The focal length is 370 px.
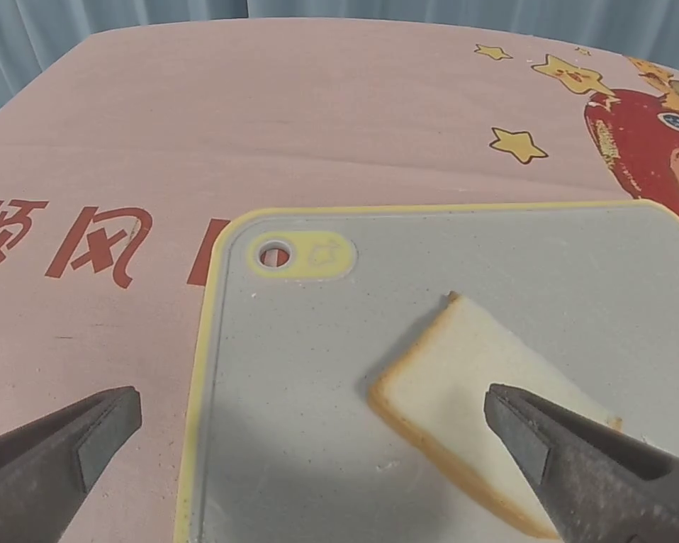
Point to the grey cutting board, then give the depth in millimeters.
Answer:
[300,522], 99 millimeters

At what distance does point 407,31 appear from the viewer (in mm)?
333

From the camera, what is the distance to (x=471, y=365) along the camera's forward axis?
0.388ft

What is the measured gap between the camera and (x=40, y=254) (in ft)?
0.491

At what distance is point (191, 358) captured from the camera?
12.9 cm

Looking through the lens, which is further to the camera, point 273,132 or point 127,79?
point 127,79

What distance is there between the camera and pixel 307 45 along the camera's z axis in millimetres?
301

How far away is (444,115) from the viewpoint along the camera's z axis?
23.3cm

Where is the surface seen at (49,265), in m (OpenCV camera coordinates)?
(-0.138, 0.001, 0.146)

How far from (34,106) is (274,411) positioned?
327 millimetres

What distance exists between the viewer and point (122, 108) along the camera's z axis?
0.751ft

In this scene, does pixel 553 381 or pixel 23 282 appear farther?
pixel 23 282

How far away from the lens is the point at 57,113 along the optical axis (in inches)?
8.95

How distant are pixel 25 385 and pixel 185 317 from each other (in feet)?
0.238

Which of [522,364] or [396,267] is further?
[396,267]

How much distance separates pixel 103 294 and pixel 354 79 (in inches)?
9.04

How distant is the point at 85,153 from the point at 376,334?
0.690 ft

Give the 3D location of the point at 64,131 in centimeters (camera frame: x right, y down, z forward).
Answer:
(-20.0, -9.7, 21.2)
